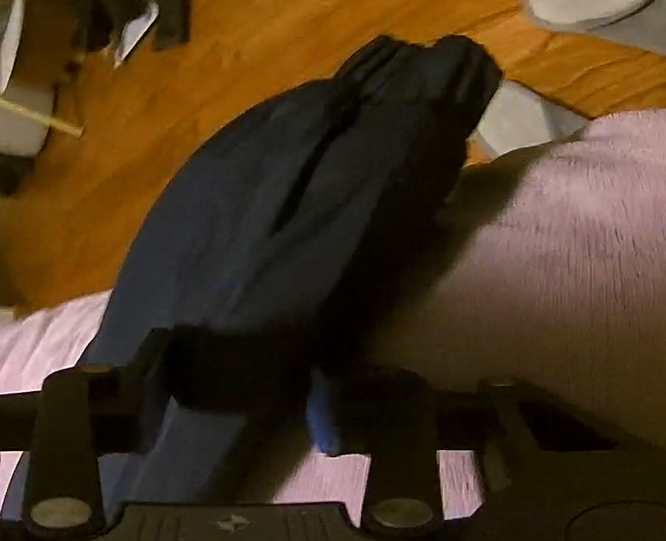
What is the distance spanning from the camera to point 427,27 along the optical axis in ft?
2.636

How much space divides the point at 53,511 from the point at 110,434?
0.115ft

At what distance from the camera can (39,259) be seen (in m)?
2.064

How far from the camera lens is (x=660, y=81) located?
579 mm

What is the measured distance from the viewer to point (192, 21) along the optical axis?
1.276 meters

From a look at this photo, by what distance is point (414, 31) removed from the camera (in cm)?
82.0

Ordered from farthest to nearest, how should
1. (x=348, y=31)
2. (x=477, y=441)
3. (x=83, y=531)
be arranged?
(x=348, y=31), (x=477, y=441), (x=83, y=531)

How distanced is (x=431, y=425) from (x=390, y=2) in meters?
0.892

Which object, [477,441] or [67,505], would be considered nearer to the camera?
[67,505]

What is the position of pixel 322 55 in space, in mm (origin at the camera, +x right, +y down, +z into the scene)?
(-11, -373, 958)

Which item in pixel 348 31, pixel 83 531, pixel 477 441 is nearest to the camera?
pixel 83 531

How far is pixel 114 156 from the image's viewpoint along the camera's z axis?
1.562 metres

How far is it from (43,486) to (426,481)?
46mm

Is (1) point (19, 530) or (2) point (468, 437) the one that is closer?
(1) point (19, 530)

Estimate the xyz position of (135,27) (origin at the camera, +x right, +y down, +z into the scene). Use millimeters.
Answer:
(-536, -671, 1426)

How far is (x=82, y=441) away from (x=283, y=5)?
3.627 feet

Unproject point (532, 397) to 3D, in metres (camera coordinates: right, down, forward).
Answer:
(0.032, 0.020, 0.086)

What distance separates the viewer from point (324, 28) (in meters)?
0.956

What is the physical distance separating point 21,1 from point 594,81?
1.765m

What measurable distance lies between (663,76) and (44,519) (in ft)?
2.360

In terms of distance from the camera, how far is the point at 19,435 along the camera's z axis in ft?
0.279

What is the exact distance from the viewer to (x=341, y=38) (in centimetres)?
92.8

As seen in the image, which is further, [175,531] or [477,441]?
[477,441]
